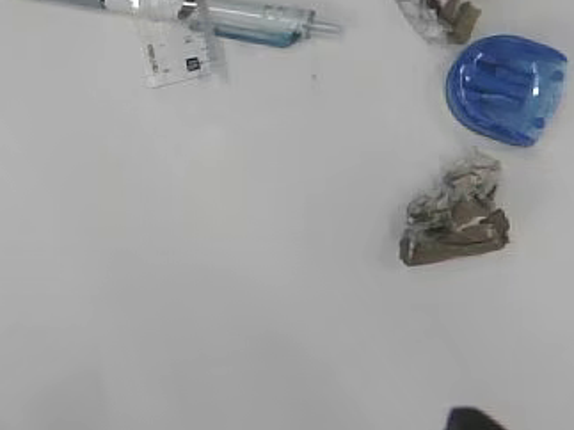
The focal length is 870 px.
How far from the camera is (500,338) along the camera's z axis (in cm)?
34.6

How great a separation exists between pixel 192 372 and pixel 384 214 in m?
0.10

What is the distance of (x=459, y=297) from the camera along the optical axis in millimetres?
347

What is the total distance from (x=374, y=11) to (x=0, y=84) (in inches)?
6.12

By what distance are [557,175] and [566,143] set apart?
1.2cm

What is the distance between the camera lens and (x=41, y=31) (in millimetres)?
359

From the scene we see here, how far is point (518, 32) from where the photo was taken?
0.35 metres

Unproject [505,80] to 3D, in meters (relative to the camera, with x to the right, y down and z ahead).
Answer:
(0.080, -0.049, 0.332)

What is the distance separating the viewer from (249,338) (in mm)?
352

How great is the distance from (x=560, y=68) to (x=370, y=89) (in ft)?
0.23

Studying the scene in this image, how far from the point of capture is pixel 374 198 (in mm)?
350

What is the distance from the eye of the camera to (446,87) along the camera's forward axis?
337 mm

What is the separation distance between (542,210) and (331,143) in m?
0.09

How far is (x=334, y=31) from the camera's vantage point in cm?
34.9

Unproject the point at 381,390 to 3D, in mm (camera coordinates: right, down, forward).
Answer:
(37, 70, 349)

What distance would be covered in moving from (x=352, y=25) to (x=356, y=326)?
11.9 cm

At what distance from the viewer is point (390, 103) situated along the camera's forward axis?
35.0cm

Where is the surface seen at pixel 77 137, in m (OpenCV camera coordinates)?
(-0.087, -0.032, 0.358)
